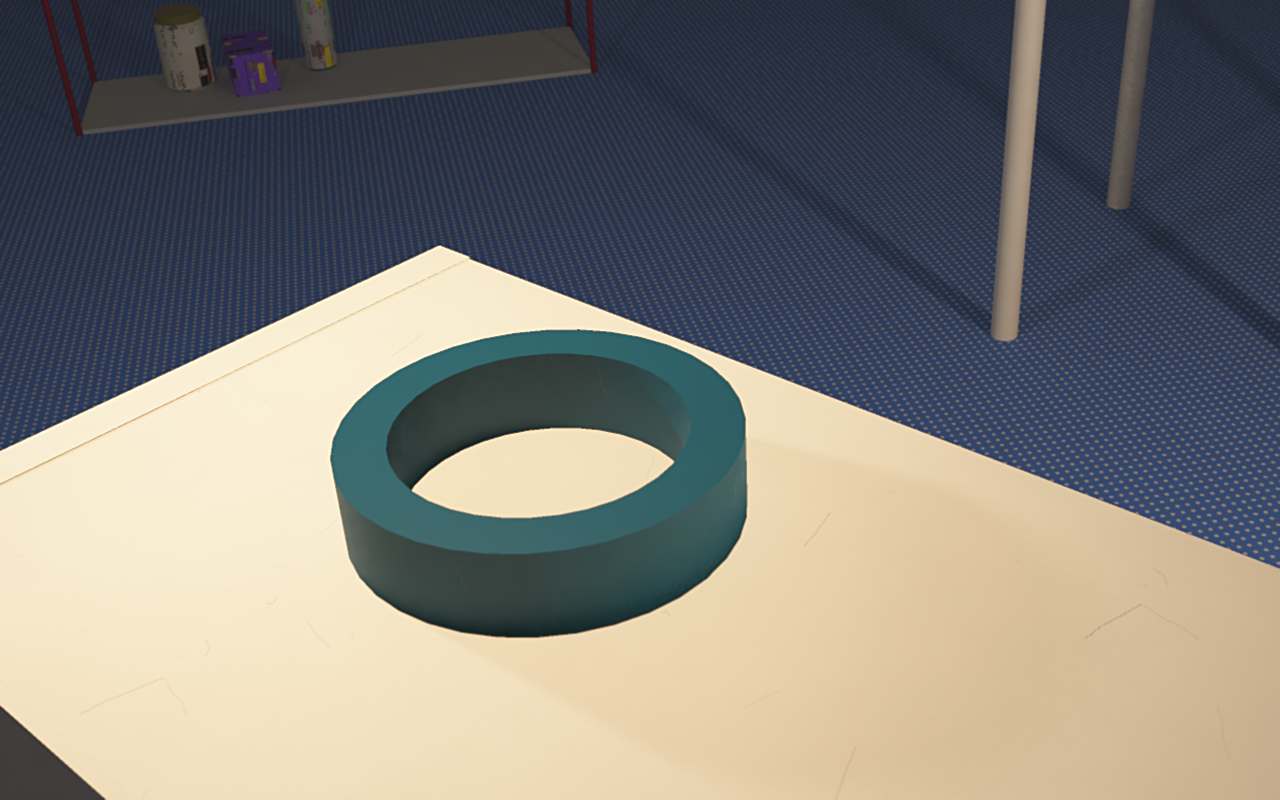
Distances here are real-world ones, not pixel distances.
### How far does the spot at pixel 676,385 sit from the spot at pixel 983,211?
1.575 m

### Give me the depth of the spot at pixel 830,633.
0.339 m

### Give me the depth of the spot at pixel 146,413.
0.439 m

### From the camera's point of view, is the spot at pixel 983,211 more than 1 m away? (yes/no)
yes

